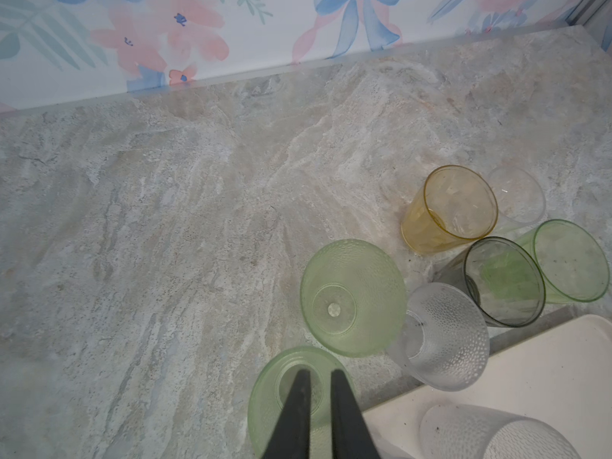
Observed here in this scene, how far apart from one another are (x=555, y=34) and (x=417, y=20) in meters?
0.287

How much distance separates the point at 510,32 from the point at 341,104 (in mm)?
390

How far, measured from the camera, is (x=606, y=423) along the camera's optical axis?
0.240 meters

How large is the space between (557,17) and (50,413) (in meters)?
0.956

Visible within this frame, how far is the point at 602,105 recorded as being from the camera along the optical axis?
1.321 ft

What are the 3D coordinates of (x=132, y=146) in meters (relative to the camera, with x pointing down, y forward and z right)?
(-0.093, 0.330, -0.209)

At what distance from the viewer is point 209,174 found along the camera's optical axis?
32.2 centimetres

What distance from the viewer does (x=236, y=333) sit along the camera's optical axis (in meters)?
0.261

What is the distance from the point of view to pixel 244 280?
28.0 centimetres

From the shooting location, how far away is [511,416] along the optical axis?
0.160 metres

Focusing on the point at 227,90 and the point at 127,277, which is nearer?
the point at 127,277

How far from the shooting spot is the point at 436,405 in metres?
0.241

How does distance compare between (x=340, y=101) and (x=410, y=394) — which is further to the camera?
(x=340, y=101)

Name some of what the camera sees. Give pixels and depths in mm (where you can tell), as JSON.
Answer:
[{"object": "tray", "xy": [557, 378], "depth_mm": 253}, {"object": "pale green glass", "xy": [268, 406]}]

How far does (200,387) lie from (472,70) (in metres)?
0.561

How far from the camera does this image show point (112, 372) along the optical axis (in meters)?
0.246

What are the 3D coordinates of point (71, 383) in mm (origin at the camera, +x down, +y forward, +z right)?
(128, 242, -208)
